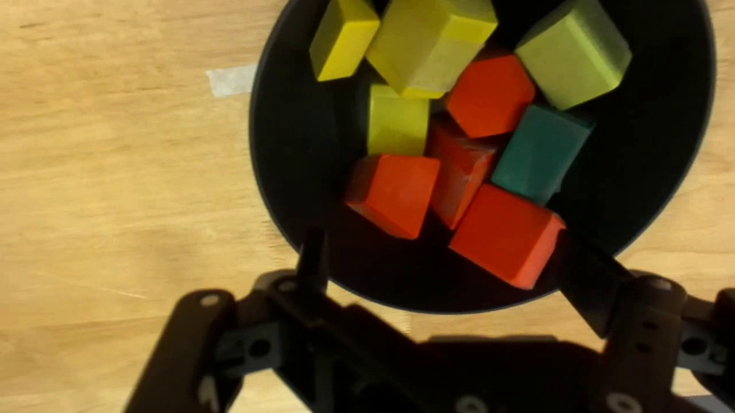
Camera-to-green block at (540, 151) range? Report lengths in centimeters. Around 18.8 centimetres.
Find the depth of the yellow block at (398, 123). Report lengths in centimeters. Around 19.9 centimetres.
If you measured straight from the surface at (635, 229) to the surface at (142, 245) with a ruler, what would you get? Report lengths in centimeters. Around 27.1 centimetres.
How far from the camera would you say the surface at (635, 277) is? Report lengths in centimeters. Around 12.2 centimetres.
What is the distance between the camera and the red block at (500, 236)? Report lengths in centimeters. Around 19.8 centimetres.
Please estimate how far the red block at (500, 236) lies from the green block at (540, 151). Report lengths in centimeters. Around 4.2 centimetres.
Which sits closer to the camera, the surface at (487, 283) or the surface at (487, 58), in this frame? The surface at (487, 58).
Measure the straight-line distance from the yellow block at (398, 123) to the surface at (207, 81). Report lengths in centimeters. Around 9.7 centimetres.
